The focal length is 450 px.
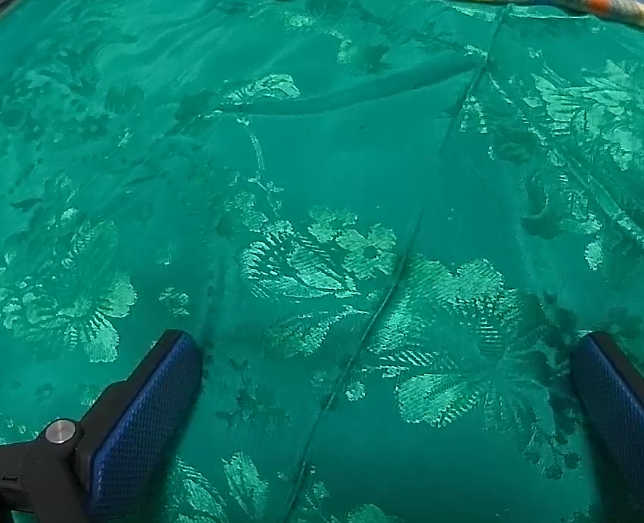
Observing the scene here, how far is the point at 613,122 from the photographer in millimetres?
123

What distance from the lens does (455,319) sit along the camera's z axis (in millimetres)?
100

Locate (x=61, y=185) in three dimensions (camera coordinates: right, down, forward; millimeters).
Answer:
(-89, -22, 132)

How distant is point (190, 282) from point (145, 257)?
0.016m

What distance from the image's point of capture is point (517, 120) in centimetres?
12.7

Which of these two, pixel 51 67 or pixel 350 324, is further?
pixel 51 67

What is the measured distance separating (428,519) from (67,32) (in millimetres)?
263

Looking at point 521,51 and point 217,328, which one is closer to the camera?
point 217,328

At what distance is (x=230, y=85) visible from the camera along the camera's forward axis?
0.493 feet

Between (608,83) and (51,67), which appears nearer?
(608,83)

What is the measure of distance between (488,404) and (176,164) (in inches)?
4.33

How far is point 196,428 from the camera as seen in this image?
9.7 centimetres

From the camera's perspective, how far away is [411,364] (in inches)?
3.84

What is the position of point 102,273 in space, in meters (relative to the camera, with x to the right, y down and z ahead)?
(-0.061, 0.005, 0.115)

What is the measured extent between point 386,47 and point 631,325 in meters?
0.128

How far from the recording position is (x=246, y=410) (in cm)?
9.8

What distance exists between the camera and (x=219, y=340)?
10.5cm

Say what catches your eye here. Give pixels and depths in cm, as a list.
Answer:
- green bedspread [318,161]: 12.7 cm
